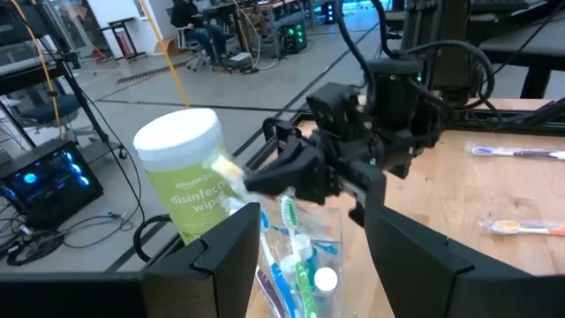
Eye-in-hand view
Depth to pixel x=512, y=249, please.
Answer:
36.6 cm
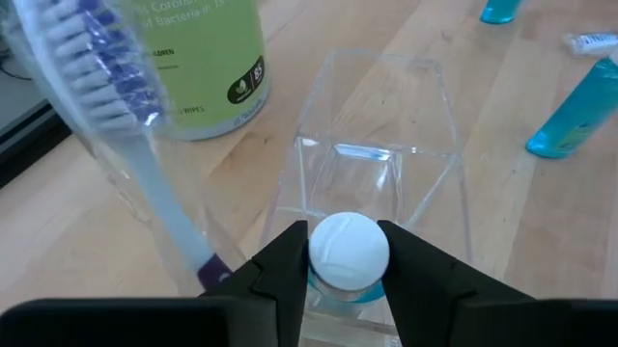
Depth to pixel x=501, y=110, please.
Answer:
23.8 cm
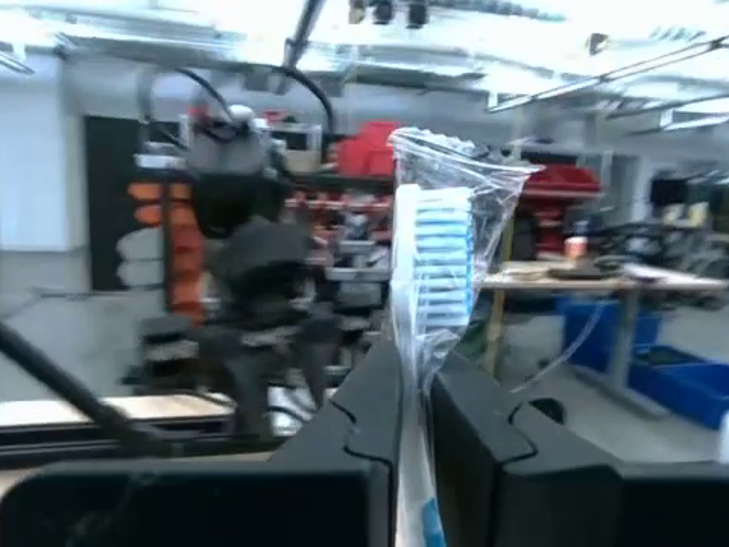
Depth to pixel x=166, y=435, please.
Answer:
59.2 cm
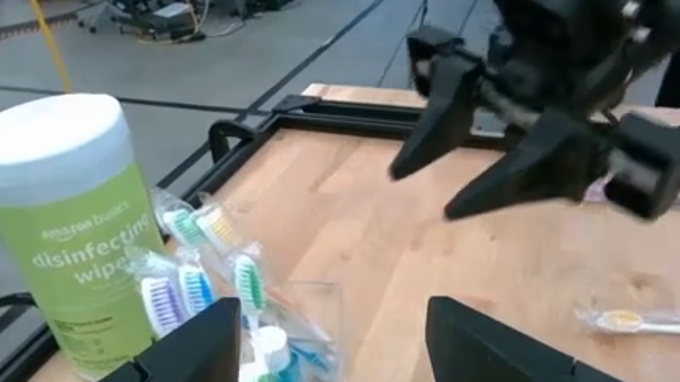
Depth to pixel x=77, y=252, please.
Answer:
31.9 cm
